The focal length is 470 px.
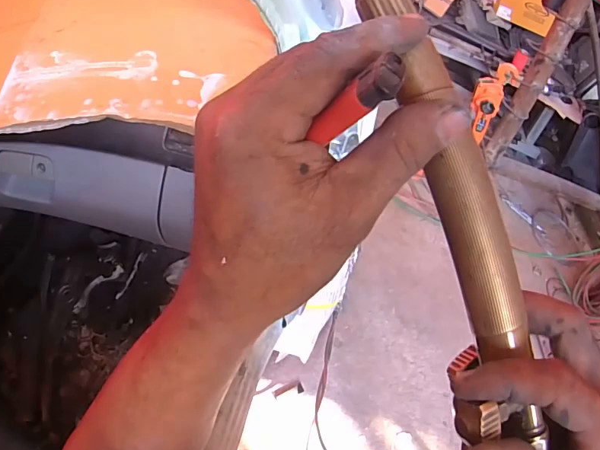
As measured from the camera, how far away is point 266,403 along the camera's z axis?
1573mm

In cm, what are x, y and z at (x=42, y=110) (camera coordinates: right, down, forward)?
(-23.7, -11.8, 38.6)

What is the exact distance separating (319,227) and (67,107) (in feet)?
1.080

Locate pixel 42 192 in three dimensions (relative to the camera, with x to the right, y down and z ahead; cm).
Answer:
(-34.3, -5.5, 56.3)

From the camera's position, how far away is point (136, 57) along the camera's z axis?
1.420ft

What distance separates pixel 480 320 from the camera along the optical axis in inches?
7.29

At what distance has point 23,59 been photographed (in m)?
0.428

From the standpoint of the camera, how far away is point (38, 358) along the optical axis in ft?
2.678

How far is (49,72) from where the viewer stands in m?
0.419

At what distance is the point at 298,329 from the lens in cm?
149.1

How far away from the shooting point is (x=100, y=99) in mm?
395

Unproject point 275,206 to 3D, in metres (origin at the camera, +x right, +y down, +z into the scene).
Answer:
(-0.009, -0.006, 0.164)

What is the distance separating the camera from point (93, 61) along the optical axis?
428 millimetres
